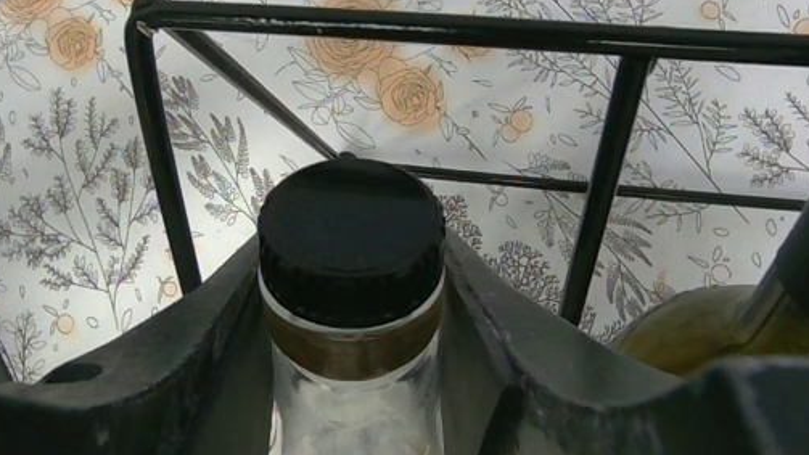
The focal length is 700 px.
<question>What width must the gripper clear to close on the black cap near x=351, y=214 (meters)?</question>
<answer>about 0.026m</answer>
<question>what is distance of the black cap near x=351, y=214 to the camera
Report lengths in meters.</question>
<answer>about 0.104m</answer>
